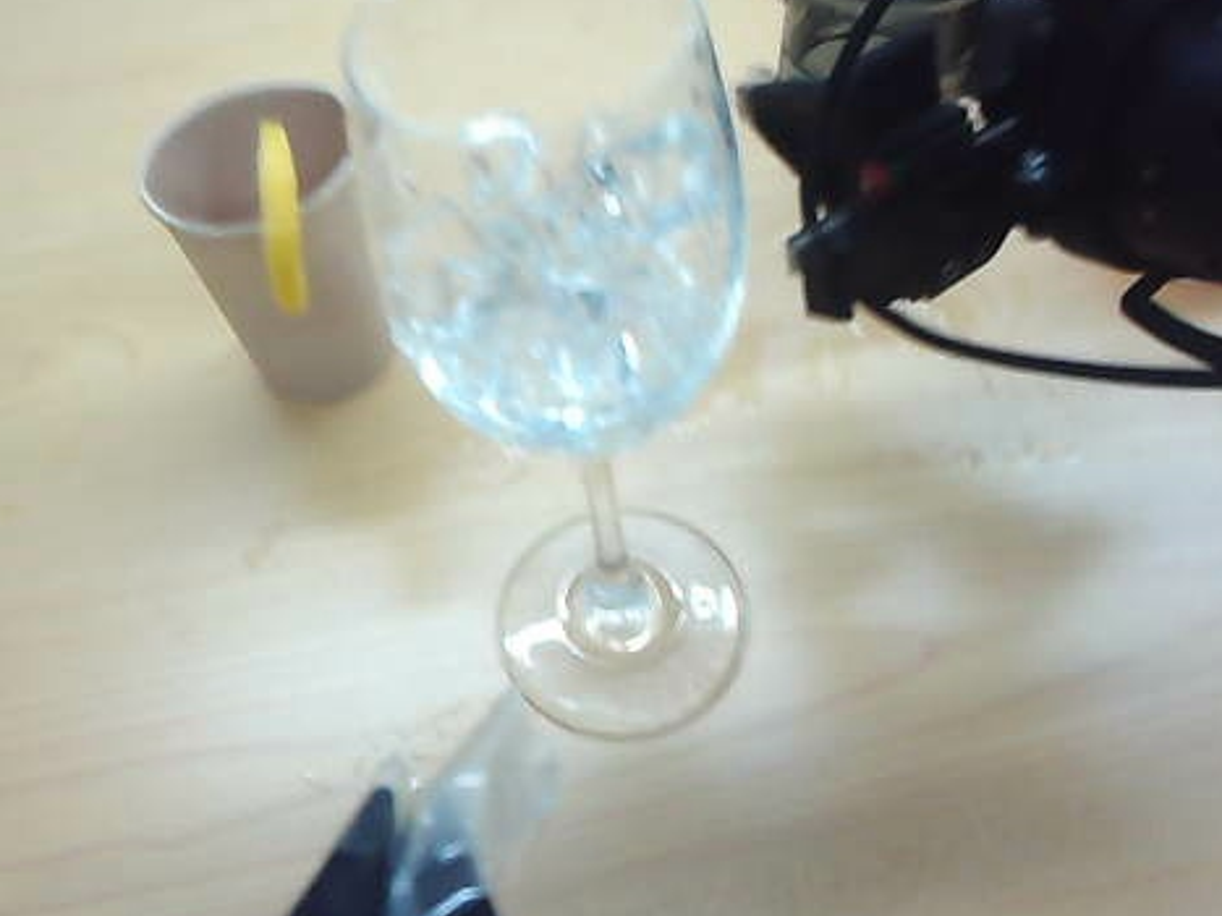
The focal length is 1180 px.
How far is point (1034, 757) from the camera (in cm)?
30.9
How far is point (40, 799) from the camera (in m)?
0.344
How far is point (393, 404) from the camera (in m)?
0.425
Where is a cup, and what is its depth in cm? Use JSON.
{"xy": [317, 357], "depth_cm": 41.0}
